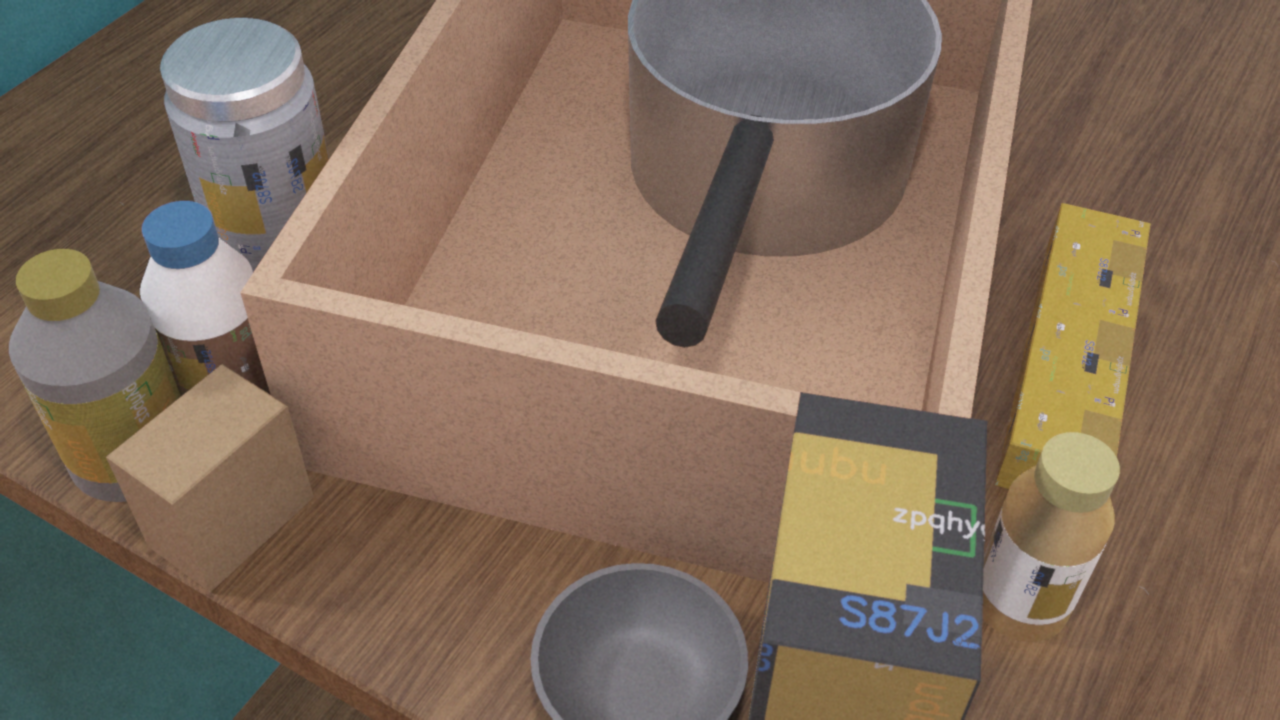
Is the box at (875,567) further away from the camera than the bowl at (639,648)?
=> no
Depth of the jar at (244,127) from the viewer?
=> Roughly 0.601 metres from the viewpoint.
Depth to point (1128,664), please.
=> Somewhere near 1.480 metres.
